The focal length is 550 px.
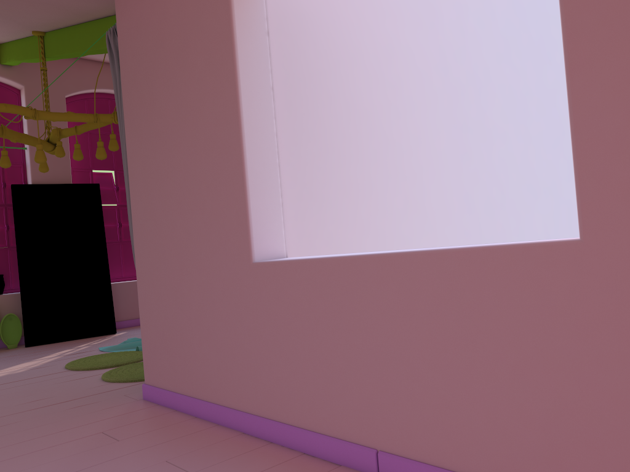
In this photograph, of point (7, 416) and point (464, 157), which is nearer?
point (7, 416)

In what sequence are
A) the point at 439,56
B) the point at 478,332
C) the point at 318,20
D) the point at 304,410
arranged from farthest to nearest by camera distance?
the point at 439,56, the point at 318,20, the point at 304,410, the point at 478,332

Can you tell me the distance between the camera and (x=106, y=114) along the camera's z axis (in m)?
5.29

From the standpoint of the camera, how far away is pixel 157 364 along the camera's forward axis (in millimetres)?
3720

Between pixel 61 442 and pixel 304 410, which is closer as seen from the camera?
pixel 304 410

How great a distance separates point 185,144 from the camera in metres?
3.30

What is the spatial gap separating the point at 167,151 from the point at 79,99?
5.81 meters

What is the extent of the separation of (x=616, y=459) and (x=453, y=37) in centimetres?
369

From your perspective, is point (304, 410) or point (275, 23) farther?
point (275, 23)

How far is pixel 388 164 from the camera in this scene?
379 centimetres

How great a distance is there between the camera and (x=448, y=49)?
173 inches

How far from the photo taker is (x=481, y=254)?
1876mm

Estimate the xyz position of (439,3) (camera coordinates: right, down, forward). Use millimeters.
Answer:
(993, -1907, 4350)

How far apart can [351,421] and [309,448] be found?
0.33m

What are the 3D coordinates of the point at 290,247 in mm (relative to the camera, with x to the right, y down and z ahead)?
(-140, 29, 3142)

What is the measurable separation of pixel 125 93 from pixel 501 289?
309 centimetres

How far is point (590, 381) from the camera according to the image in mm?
1631

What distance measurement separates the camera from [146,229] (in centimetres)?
374

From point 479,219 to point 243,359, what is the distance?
8.22ft

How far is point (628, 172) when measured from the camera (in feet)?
5.01

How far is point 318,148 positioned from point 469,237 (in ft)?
5.64

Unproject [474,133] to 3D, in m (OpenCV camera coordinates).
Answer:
(1.34, -0.92, 4.58)

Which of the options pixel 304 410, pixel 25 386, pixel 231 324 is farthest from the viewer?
pixel 25 386
